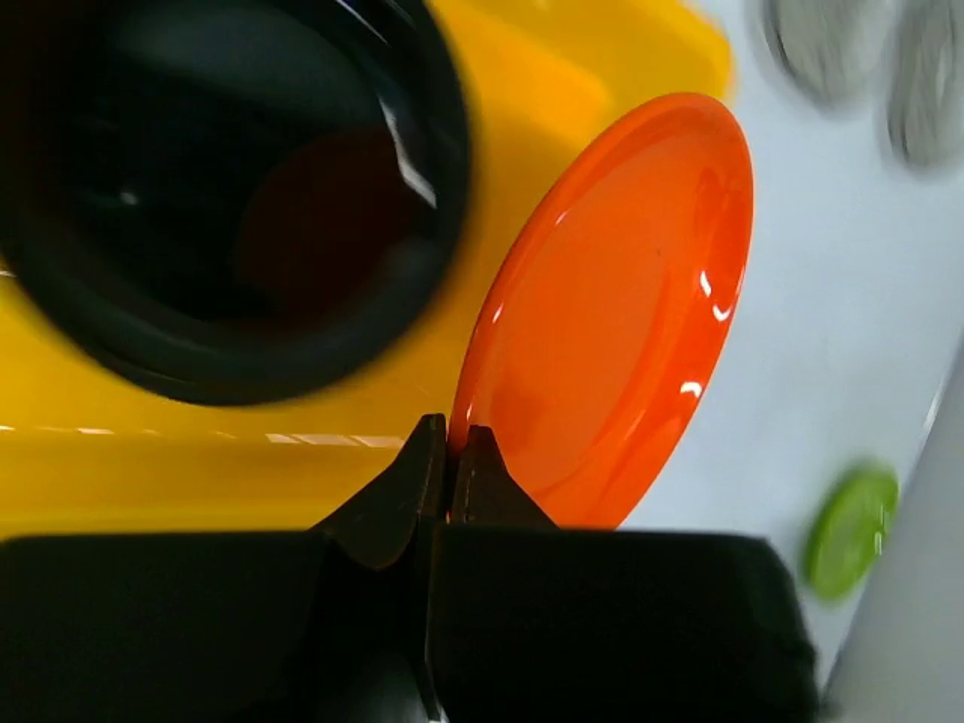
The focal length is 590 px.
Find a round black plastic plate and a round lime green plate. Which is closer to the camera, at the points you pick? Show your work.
Round black plastic plate: pixel (226, 196), depth ≈ 19.7 cm
Round lime green plate: pixel (848, 527), depth ≈ 60.2 cm
Comparison: 19.7 < 60.2
Closer to the camera: round black plastic plate
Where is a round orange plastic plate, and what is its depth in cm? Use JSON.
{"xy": [618, 302], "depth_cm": 18.9}
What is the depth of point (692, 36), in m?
0.23
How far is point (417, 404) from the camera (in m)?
0.27
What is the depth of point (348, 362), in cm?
20.9
